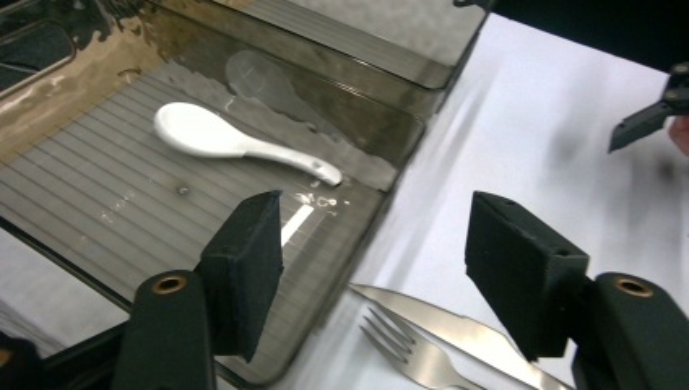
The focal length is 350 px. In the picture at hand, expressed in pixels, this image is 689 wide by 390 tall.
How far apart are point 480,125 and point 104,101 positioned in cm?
32.0

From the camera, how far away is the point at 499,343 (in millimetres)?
208

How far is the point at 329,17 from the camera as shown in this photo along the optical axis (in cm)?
39.3

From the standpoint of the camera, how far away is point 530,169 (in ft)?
0.951

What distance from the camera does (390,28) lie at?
372 mm

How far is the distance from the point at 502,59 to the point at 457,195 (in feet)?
0.661

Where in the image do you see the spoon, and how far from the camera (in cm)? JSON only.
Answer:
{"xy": [234, 142], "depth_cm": 26.1}

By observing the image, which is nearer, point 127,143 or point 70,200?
point 70,200

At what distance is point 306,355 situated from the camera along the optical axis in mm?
193

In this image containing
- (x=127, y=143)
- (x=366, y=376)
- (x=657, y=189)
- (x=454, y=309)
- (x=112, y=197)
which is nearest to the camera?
(x=366, y=376)

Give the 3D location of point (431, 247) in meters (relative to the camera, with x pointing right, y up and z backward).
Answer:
(0.059, -0.036, -0.239)

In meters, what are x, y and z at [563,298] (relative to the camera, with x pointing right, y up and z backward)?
(0.044, -0.021, -0.070)

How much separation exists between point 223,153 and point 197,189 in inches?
1.26

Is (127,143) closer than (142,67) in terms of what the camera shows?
Yes

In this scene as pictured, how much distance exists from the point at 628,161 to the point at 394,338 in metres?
0.267

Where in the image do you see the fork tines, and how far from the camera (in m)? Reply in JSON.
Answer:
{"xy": [397, 345], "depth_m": 0.199}

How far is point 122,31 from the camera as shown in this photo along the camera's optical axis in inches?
11.13

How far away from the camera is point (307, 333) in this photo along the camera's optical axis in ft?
0.654

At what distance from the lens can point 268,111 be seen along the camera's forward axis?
0.948 ft
